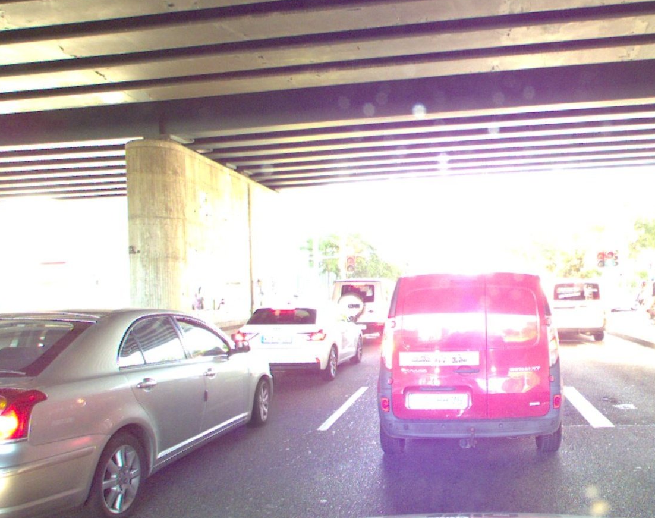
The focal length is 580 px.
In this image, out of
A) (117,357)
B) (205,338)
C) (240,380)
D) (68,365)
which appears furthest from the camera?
(205,338)

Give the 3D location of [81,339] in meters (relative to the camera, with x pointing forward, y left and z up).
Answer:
(4.37, 1.58, -0.55)

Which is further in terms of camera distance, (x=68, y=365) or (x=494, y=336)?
(x=494, y=336)

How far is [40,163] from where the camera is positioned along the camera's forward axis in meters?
18.5

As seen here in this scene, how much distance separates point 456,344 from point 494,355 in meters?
0.36

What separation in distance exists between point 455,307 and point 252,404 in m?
2.77

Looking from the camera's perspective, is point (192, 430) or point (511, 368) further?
point (192, 430)

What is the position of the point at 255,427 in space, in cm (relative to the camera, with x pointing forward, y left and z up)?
(683, 74, -191)

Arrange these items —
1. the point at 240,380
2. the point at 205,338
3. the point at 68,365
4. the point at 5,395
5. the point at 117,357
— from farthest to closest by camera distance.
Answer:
the point at 205,338 > the point at 240,380 > the point at 117,357 > the point at 68,365 > the point at 5,395

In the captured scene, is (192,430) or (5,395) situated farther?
(192,430)

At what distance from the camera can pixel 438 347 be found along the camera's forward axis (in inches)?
199

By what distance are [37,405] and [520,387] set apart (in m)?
3.53

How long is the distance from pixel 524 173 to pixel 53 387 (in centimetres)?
1647

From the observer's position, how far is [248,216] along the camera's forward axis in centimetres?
1792

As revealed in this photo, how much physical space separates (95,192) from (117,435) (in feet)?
65.3

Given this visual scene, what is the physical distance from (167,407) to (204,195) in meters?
10.7

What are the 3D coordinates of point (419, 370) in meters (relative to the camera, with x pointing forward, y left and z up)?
(5.08, -0.85, -0.99)

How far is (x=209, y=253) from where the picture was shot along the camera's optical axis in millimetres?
15316

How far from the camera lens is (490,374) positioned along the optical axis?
4932 millimetres

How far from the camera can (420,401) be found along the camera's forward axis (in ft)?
16.5

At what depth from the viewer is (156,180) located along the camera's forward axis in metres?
13.7

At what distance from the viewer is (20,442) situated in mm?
3599

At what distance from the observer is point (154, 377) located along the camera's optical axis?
472 centimetres
